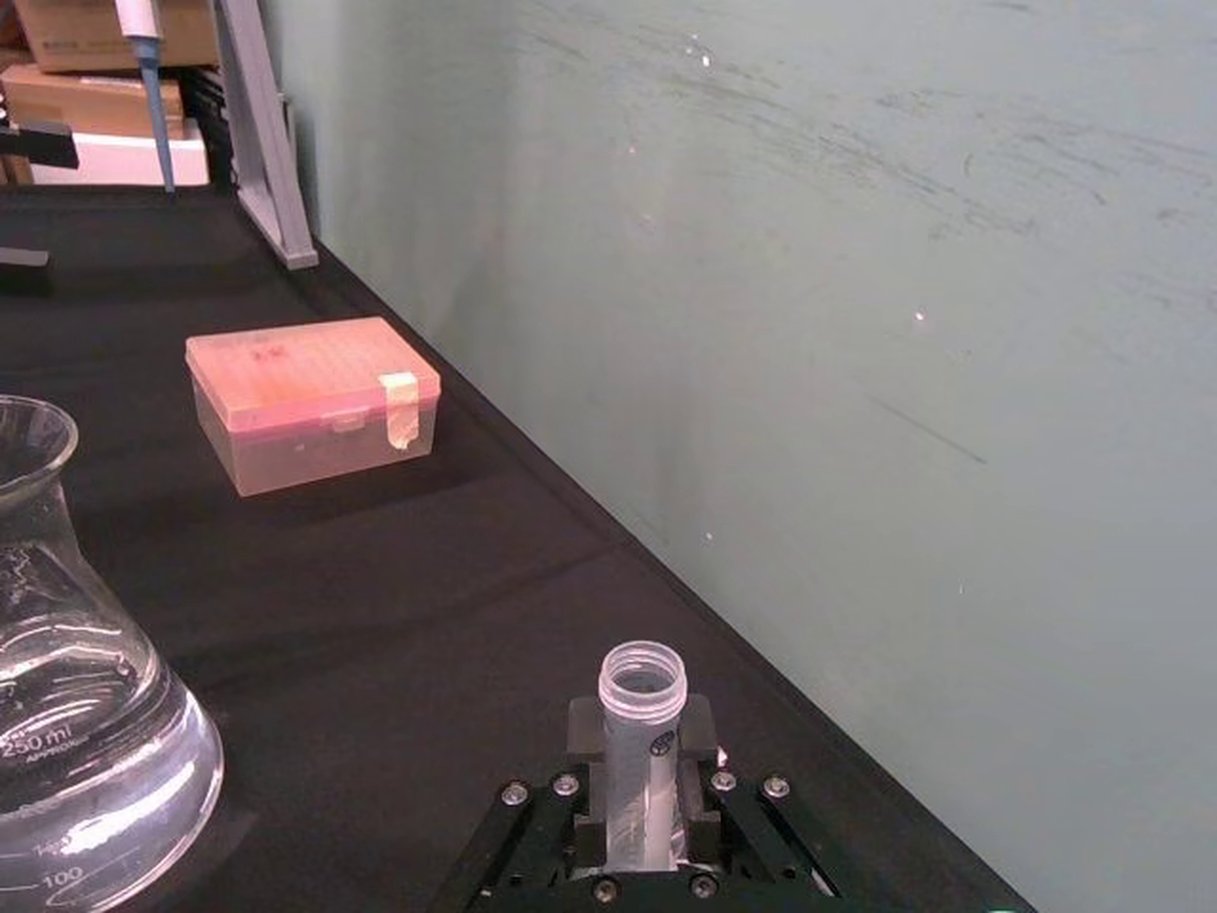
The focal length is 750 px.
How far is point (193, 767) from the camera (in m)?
0.242
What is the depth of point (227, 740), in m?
0.286
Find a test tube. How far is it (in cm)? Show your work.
Pixel: (643, 689)
Edges: (605, 756), (676, 756)
Apparent size = 676 - 605 = 71 px
Real size ≈ 1.4 cm
Depth = focal length * real size / apparent size = 750 * 1.4 / 71 = 14.8 cm
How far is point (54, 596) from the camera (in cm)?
19.1
